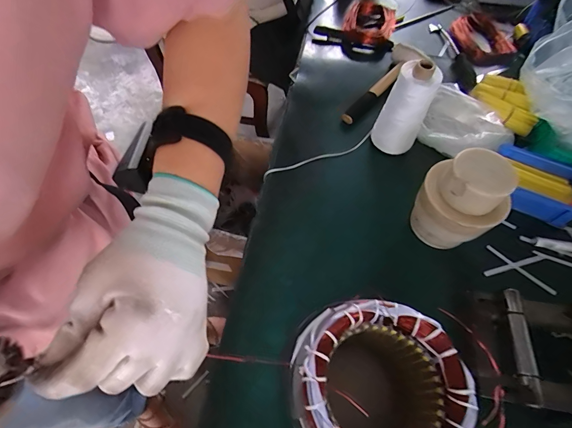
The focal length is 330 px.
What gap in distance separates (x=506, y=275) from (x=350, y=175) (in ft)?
0.950

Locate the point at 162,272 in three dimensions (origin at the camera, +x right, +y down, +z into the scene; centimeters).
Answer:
(-8.1, 3.8, 21.4)

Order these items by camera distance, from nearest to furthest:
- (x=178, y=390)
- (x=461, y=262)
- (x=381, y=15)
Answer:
(x=461, y=262) < (x=381, y=15) < (x=178, y=390)

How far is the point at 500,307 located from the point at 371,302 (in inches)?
9.99

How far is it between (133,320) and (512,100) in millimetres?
763

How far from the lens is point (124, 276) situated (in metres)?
0.203

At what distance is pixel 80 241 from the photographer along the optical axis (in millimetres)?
326

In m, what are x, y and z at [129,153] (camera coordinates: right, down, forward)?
(-0.142, -0.055, 0.292)

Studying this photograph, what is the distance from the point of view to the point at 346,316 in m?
0.309

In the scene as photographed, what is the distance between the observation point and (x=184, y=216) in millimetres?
244

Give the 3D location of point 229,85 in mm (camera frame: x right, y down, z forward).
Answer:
(-51, -117, 292)

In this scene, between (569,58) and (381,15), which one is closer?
(569,58)

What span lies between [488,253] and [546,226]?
11.2 cm

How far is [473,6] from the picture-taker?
82.4cm

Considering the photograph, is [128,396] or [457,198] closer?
[457,198]

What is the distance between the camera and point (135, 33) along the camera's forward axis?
24.8cm

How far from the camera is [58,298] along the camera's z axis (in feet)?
1.021

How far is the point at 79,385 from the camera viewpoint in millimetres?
182

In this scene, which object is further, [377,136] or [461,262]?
[377,136]

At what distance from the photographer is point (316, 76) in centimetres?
74.4

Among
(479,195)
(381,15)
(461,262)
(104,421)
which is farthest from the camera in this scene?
(381,15)

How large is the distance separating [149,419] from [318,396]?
2.967 ft

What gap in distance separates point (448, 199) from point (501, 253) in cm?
16.1
